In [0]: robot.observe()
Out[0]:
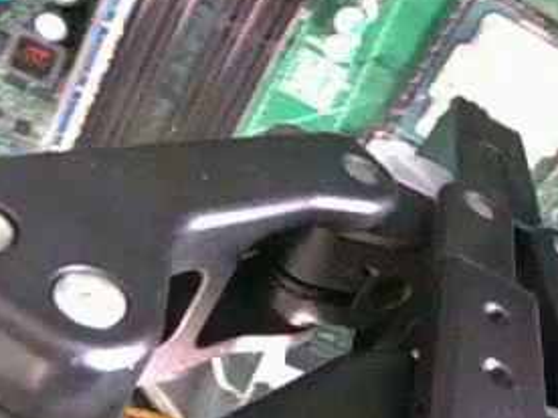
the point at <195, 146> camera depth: 0.10 metres
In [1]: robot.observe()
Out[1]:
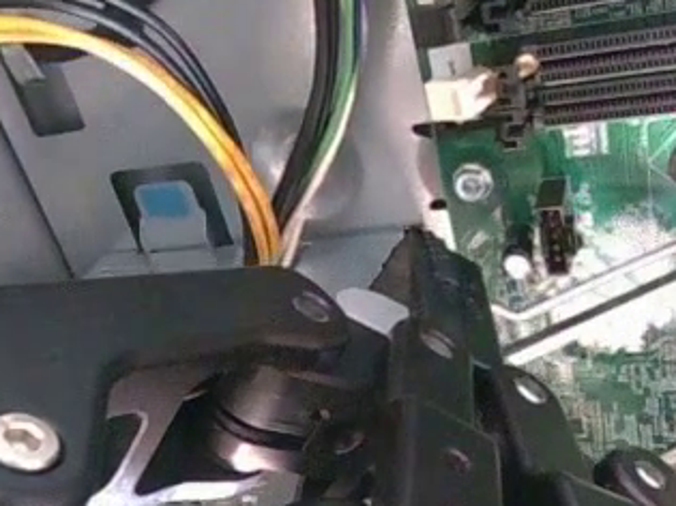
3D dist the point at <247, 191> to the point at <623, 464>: 0.08 metres
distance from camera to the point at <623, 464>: 0.12 metres
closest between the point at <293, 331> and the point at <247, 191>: The point at <293, 331>
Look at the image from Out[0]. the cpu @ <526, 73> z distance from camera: 0.17 metres
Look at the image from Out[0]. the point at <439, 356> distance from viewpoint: 0.08 metres
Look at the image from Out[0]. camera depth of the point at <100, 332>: 0.07 metres
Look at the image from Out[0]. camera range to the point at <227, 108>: 0.19 metres
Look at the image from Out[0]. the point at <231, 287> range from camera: 0.11 metres
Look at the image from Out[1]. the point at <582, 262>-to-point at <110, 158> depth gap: 0.03 metres
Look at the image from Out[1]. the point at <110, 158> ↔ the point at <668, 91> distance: 0.13 metres
